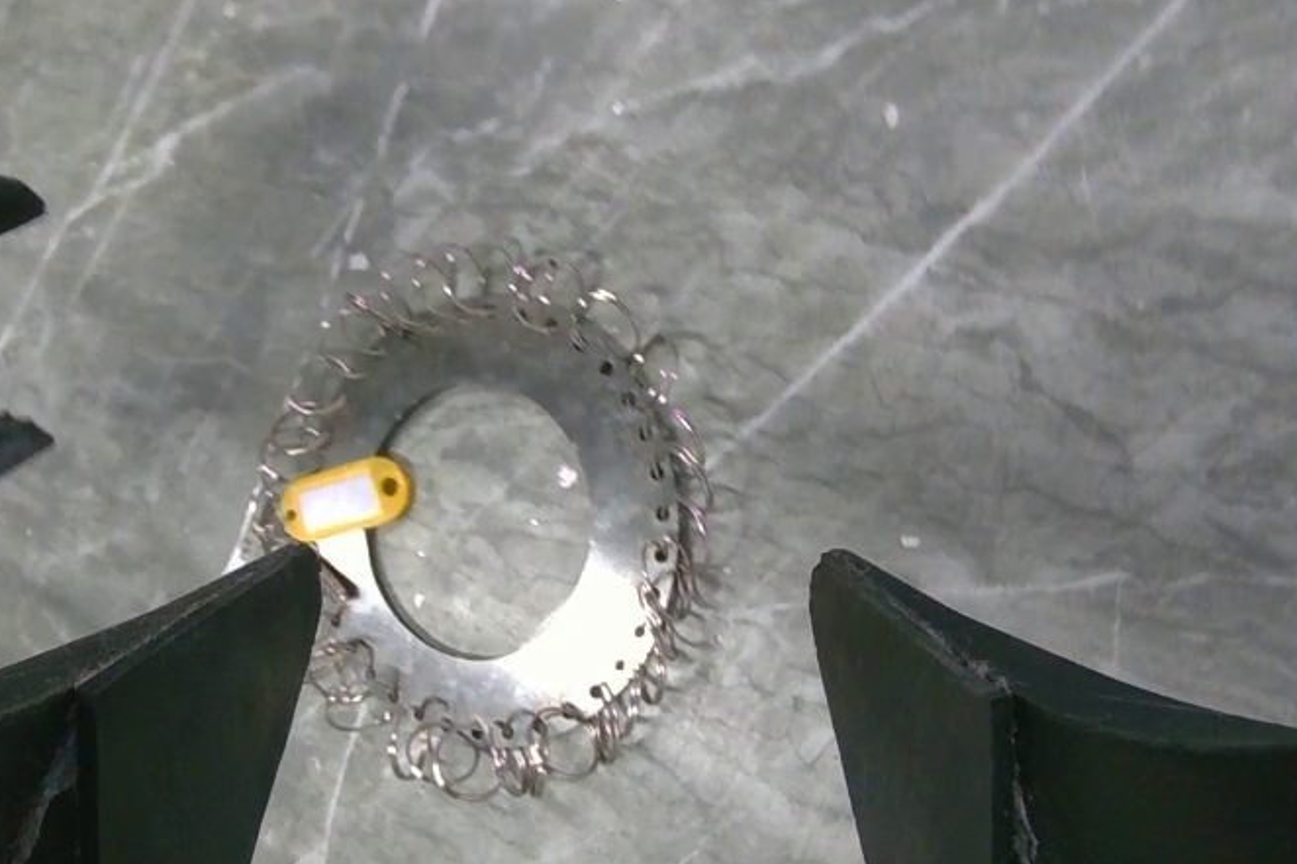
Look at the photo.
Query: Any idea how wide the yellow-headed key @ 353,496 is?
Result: roughly 0.9 inches
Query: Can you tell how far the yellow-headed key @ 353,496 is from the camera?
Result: roughly 11.1 inches
